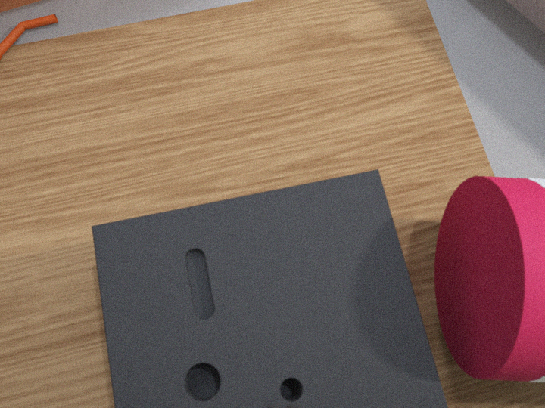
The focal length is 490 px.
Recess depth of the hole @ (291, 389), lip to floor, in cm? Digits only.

1.2

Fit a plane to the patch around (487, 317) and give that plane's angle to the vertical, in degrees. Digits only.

0

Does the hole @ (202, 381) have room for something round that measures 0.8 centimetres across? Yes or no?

yes

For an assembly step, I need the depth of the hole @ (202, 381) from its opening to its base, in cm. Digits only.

0.9

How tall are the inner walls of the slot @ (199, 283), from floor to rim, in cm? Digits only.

0.3

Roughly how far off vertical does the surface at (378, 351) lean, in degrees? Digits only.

90

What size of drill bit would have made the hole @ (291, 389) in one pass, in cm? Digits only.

0.7

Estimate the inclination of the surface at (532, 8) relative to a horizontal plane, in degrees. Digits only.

90

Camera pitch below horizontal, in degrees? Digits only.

74

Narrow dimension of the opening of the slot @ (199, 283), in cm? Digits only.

0.7

